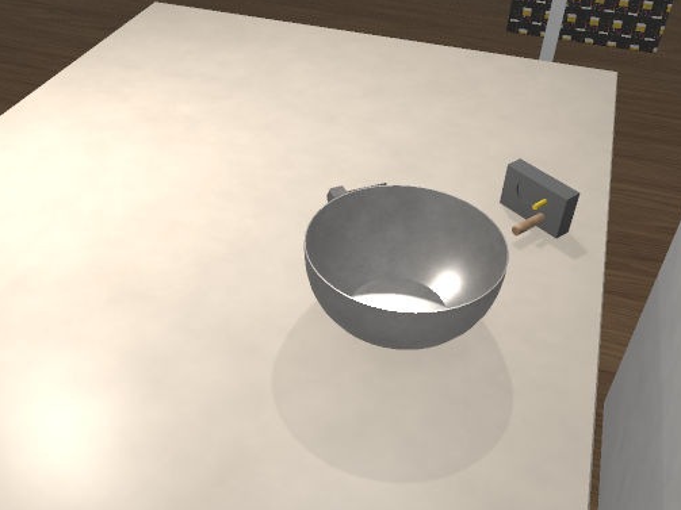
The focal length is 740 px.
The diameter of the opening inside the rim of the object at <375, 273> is 20.4 centimeters.
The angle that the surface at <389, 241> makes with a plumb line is 35 deg.
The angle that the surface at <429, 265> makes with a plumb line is 46 deg.
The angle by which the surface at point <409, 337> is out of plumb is 15 deg.
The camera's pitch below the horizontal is 39 deg.
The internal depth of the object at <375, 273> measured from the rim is 9.6 centimeters.
